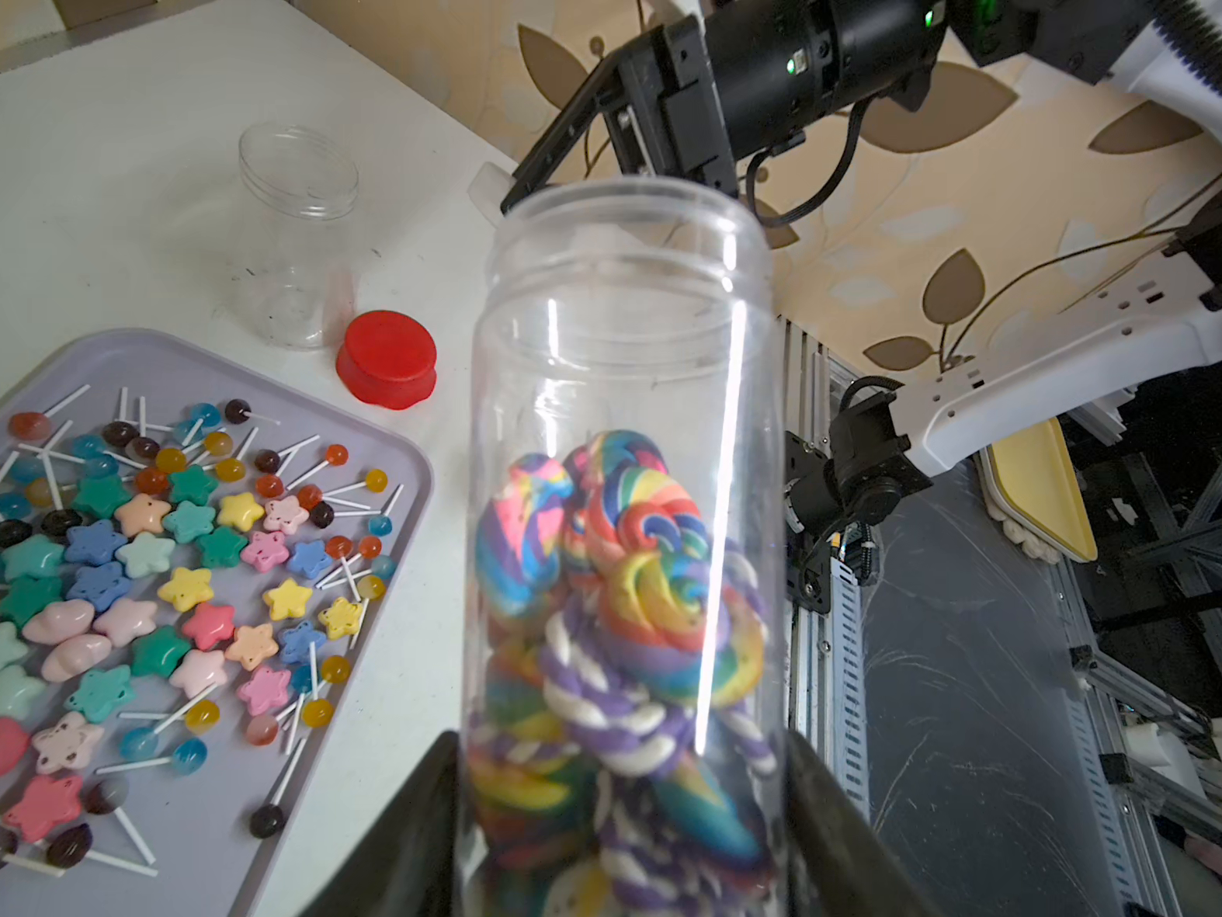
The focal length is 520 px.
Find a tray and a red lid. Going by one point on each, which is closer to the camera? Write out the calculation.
Tray: at (191, 813), depth ≈ 25.4 cm
Red lid: at (387, 354), depth ≈ 39.2 cm
Depths: 25.4 < 39.2
Closer to the camera: tray
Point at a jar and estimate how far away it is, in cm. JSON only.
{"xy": [294, 257], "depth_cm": 32.5}
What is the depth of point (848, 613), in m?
0.530
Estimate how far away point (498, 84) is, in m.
0.637
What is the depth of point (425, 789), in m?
0.077
